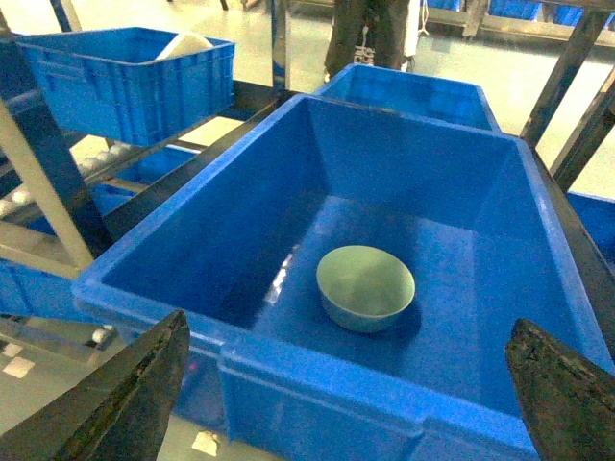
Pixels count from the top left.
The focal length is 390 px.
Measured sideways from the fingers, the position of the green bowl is five centimetres right.
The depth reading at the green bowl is fifty-two centimetres.
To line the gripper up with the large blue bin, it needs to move one centimetre left.
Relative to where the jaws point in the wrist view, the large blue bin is ten centimetres down.
